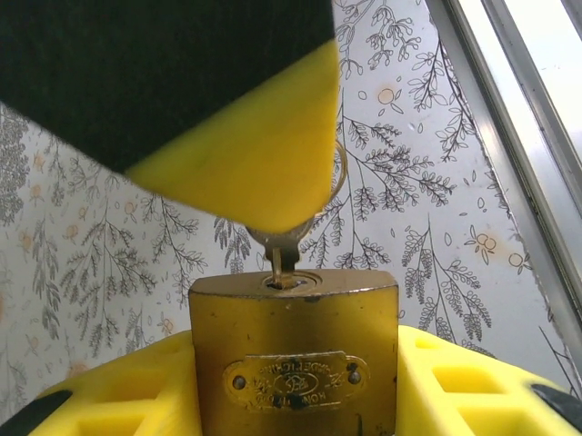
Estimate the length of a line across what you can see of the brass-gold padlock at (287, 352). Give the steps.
Physical span ≈ 4.6 cm
Edge pixels: (195, 352), (397, 352)
Span in the image = 397 − 195 = 202 px
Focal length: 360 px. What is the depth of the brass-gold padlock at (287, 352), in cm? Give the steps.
Depth = focal length × physical span ÷ span in the image = 360 × 4.6 ÷ 202 = 8.2 cm
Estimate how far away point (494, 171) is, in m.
0.172
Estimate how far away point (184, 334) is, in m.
0.088
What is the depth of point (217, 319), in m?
0.077
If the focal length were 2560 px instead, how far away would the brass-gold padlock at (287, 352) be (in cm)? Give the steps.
Depth = focal length × physical span ÷ span in the image = 2560 × 4.6 ÷ 202 = 58.3 cm
